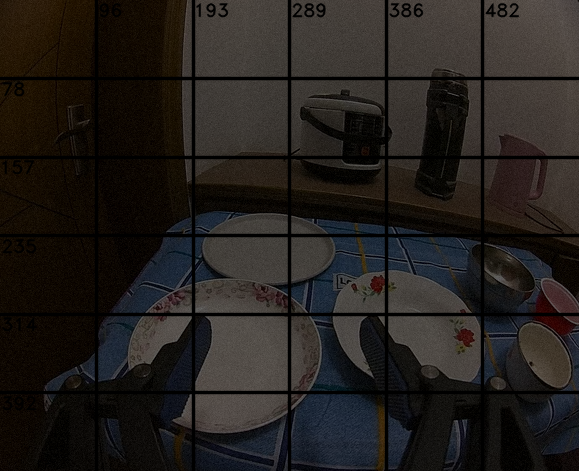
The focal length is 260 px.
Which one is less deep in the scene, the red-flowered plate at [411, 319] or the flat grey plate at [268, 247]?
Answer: Between the red-flowered plate at [411, 319] and the flat grey plate at [268, 247], the one more in the foreground is the red-flowered plate.
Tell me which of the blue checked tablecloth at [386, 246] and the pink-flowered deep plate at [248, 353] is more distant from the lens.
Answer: Comparing the pink-flowered deep plate at [248, 353] and the blue checked tablecloth at [386, 246], the more distant object is the blue checked tablecloth.
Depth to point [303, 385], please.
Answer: Measured from the camera, point [303, 385] is 0.173 m away.
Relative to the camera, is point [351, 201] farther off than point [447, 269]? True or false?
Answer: True.
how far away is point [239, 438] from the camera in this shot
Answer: The depth of point [239, 438] is 0.145 m.
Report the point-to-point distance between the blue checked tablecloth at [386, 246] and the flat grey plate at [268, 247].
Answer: Measured point to point, the blue checked tablecloth at [386, 246] and the flat grey plate at [268, 247] are 0.195 m apart.
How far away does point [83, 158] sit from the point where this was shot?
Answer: From the lens, point [83, 158] is about 0.400 m away.
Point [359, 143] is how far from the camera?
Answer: Seen from the camera, point [359, 143] lies at a depth of 0.519 m.
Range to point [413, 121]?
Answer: Point [413, 121] has a depth from the camera of 0.748 m.
